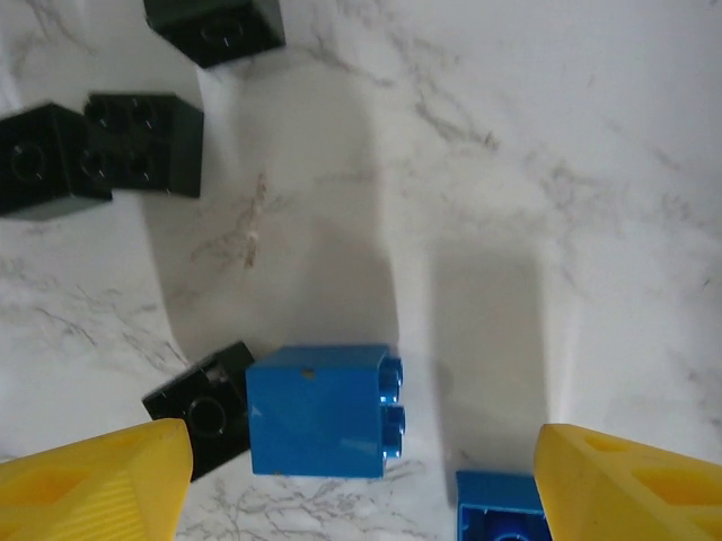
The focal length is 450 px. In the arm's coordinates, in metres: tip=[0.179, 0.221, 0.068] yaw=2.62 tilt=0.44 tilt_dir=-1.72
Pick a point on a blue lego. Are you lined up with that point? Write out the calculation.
Blue lego: pixel (327, 417)
Going straight down, the gripper lands at: (381, 405)
Gap right in the image ~ -0.015 m
Gap up in the image ~ -0.004 m
Image right, in the arm's axes = (cos(yaw), sin(yaw)) = (cos(2.62), sin(2.62)) = (-0.867, 0.498)
Image up, in the arm's axes = (-sin(yaw), cos(yaw)) = (-0.498, -0.867)
Move = gap right * image right + gap up * image up = -0.015 * (-0.867, 0.498) + (-0.004) * (-0.498, -0.867) = (0.015, -0.004) m
Target = tip + move = (0.179, 0.221) + (0.015, -0.004) = (0.194, 0.217) m
Length of the move = sqrt(0.015**2 + (-0.004)**2) = 0.016 m
Lined up (within 0.02 m)? 0.016 < 0.02, so yes
